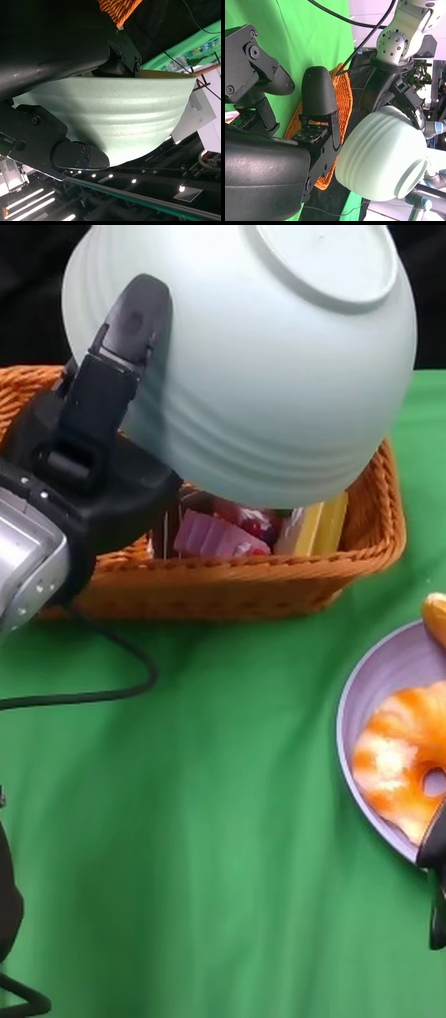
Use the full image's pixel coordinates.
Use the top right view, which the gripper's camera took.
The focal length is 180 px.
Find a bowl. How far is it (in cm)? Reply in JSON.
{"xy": [380, 161], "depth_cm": 28.8}
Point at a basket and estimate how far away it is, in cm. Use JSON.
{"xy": [340, 99], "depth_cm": 55.7}
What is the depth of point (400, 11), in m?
0.267
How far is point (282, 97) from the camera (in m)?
0.371
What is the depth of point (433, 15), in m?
0.246
